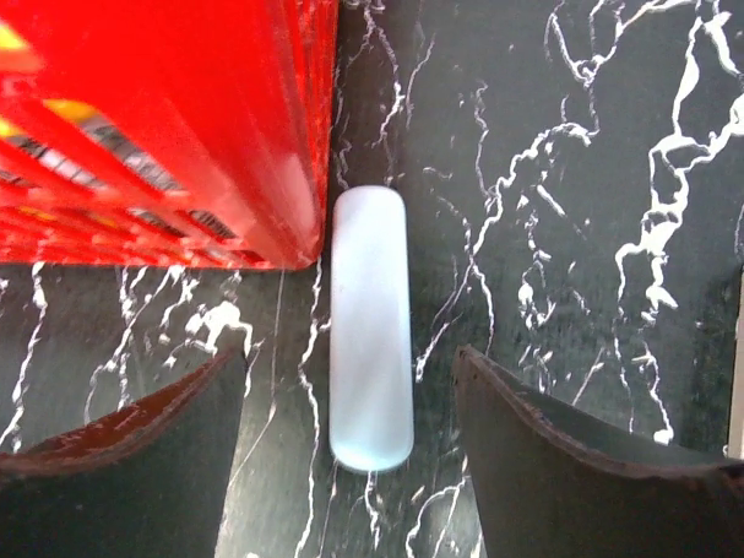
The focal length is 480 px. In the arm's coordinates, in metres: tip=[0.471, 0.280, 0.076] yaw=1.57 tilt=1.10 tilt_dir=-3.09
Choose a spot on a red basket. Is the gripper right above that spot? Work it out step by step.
Red basket: pixel (211, 91)
Where the gripper would land: (355, 366)
Error right in the image ≈ -0.010 m
Error up in the image ≈ 0.029 m
Image right, in the arm's axes = (cos(yaw), sin(yaw)) = (cos(1.57), sin(1.57)) = (0.001, 1.000)
Image up, in the arm's axes = (-sin(yaw), cos(yaw)) = (-1.000, 0.001)
Move = error right × image right + error up × image up = -0.010 × (0.001, 1.000) + 0.029 × (-1.000, 0.001) = (-0.029, -0.010) m
New position = tip + move = (0.471, 0.280) + (-0.029, -0.010) = (0.442, 0.270) m
Length of the move = √((-0.029)² + (-0.010)²) = 0.031 m
Lined up (within 0.02 m)? 0.031 ≥ 0.02, so no
